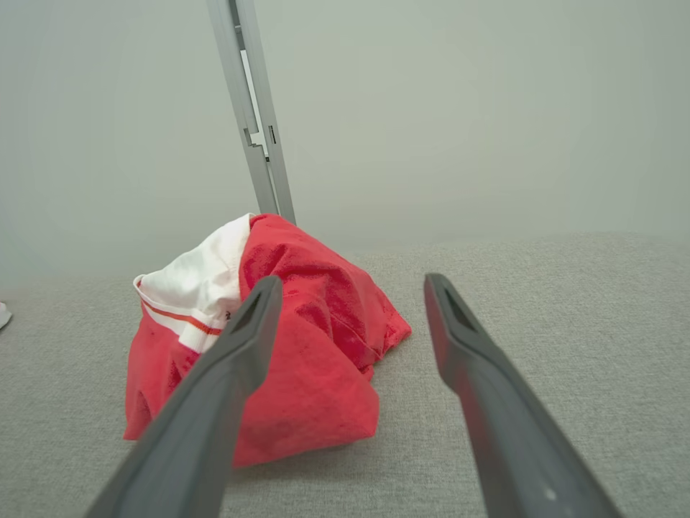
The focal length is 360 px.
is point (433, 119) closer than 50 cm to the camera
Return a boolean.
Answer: False
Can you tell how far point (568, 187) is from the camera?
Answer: It's about 72.2 cm away.
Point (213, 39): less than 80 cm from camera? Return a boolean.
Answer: True
